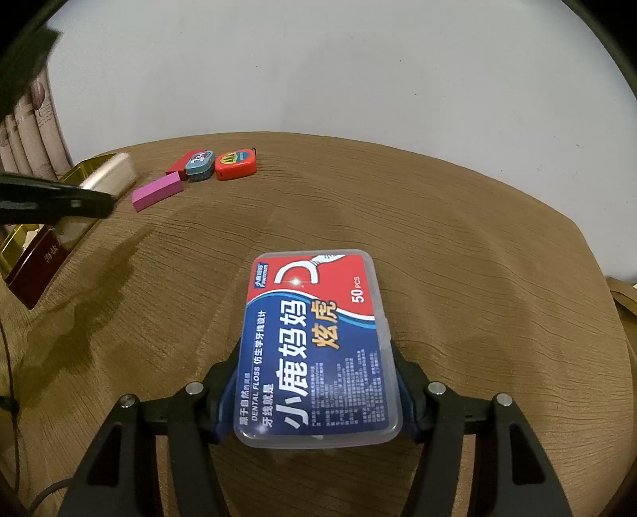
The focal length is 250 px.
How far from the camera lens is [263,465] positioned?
87 mm

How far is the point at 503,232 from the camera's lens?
196mm

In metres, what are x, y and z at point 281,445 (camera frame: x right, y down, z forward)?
(-0.012, 0.055, 0.065)

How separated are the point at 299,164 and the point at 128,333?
228 millimetres

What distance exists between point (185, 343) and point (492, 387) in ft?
0.601

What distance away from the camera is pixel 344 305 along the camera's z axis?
0.325 feet

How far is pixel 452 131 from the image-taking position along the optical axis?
0.734ft

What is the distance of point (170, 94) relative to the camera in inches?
10.46

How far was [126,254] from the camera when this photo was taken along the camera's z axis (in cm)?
16.8

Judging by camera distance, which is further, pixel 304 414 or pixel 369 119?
pixel 369 119

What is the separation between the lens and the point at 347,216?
0.639ft

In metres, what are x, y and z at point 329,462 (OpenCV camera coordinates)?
(0.005, 0.088, 0.089)

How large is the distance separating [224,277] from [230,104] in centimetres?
27.5

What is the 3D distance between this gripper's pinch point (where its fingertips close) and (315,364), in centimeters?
4.7

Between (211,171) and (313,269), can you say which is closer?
(313,269)

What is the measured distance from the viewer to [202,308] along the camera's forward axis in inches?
5.52

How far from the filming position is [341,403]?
7.3 centimetres

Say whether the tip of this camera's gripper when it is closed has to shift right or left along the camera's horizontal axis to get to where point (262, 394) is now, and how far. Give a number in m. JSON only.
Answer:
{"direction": "left", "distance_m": 0.020}

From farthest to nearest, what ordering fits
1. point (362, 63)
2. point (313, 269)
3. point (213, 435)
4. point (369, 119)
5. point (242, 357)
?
point (369, 119) > point (362, 63) > point (313, 269) > point (242, 357) > point (213, 435)

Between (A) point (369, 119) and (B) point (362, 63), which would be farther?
(A) point (369, 119)

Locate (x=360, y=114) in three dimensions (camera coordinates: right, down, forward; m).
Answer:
(0.050, -0.189, 0.249)

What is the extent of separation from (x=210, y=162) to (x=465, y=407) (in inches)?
11.16

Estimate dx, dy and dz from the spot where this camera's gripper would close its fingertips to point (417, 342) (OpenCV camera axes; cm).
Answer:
(5.6, 0.3, 0.0)

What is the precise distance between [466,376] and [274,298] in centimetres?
11.5

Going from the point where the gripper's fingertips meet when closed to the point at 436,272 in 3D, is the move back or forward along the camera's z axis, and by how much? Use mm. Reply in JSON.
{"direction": "forward", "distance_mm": 32}

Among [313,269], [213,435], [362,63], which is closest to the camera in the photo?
[213,435]
